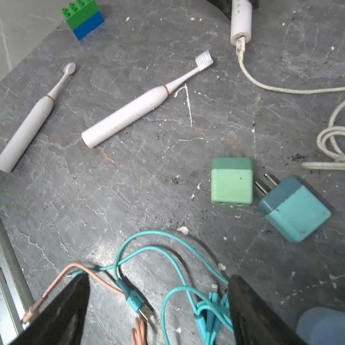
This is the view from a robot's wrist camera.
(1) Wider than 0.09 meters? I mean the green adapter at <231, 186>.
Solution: No
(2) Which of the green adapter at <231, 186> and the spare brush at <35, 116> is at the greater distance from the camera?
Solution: The spare brush
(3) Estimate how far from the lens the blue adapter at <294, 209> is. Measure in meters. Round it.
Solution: 0.18 meters
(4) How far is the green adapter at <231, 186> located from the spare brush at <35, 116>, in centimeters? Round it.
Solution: 32 centimeters
